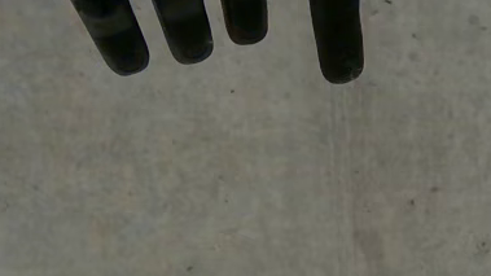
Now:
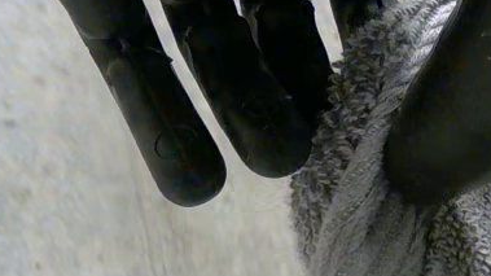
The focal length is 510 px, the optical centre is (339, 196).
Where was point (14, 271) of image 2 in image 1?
[213, 92]
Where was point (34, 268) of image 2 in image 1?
[229, 92]
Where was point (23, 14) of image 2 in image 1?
out of view
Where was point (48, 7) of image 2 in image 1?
out of view
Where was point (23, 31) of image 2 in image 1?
out of view
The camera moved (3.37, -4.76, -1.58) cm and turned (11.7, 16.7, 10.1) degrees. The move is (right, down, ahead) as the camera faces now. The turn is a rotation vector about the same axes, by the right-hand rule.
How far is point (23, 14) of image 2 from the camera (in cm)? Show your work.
In image 1: out of view, so can't triangulate
Estimated depth ≈ 60.7 cm
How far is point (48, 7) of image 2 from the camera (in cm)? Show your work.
In image 1: out of view, so can't triangulate
Estimated depth ≈ 62.1 cm
